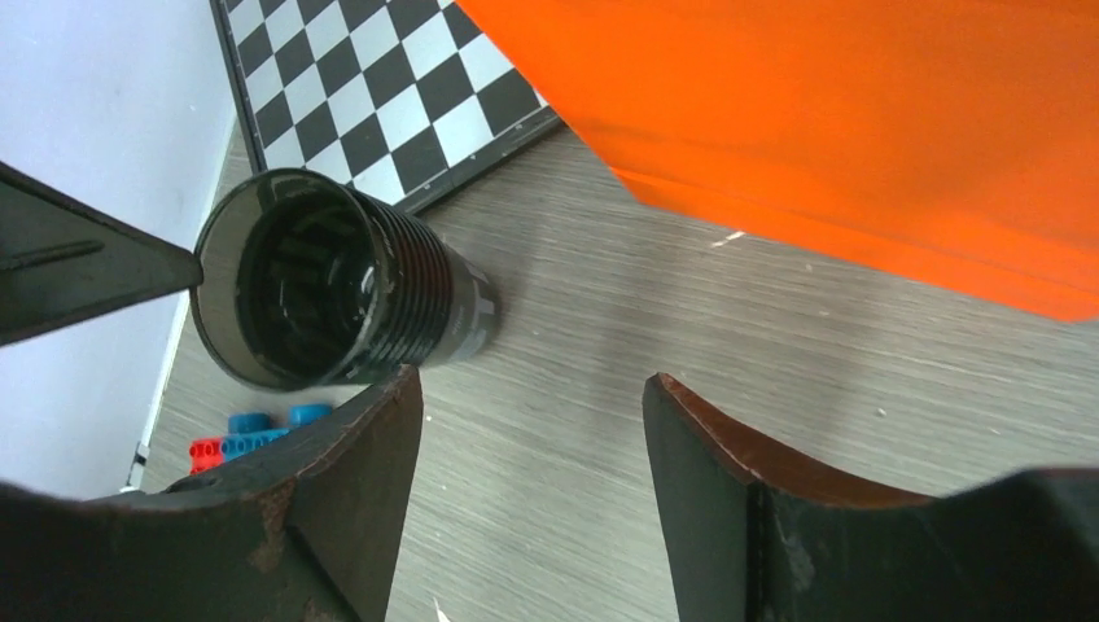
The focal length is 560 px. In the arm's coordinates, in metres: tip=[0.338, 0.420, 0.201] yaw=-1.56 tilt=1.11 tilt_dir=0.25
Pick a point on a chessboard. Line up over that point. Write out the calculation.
Chessboard: pixel (386, 103)
Spot straight below the gripper: (672, 403)
Gap right in the image ~ -0.181 m
Gap up in the image ~ 0.207 m
Image right, in the arm's axes = (cos(yaw), sin(yaw)) = (cos(-1.56), sin(-1.56)) = (0.011, -1.000)
Image up, in the arm's axes = (-sin(yaw), cos(yaw)) = (1.000, 0.011)
Move = gap right * image right + gap up * image up = -0.181 * (0.011, -1.000) + 0.207 * (1.000, 0.011) = (0.205, 0.183) m
Goal = tip + move = (0.338, 0.420) + (0.205, 0.183) = (0.543, 0.603) m
Distance to move = sqrt(0.205**2 + 0.183**2) = 0.275 m
Lined up before the move (within 0.02 m)? 0.275 >= 0.02, so no
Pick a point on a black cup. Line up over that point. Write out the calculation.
Black cup: pixel (337, 297)
Spot straight below the gripper: (672, 403)
Gap right in the image ~ -0.147 m
Gap up in the image ~ 0.053 m
Image right, in the arm's axes = (cos(yaw), sin(yaw)) = (cos(-1.56), sin(-1.56)) = (0.011, -1.000)
Image up, in the arm's axes = (-sin(yaw), cos(yaw)) = (1.000, 0.011)
Move = gap right * image right + gap up * image up = -0.147 * (0.011, -1.000) + 0.053 * (1.000, 0.011) = (0.051, 0.148) m
Goal = tip + move = (0.338, 0.420) + (0.051, 0.148) = (0.389, 0.568) m
Distance to move = sqrt(0.051**2 + 0.148**2) = 0.157 m
Lined up before the move (within 0.02 m)? 0.157 >= 0.02, so no
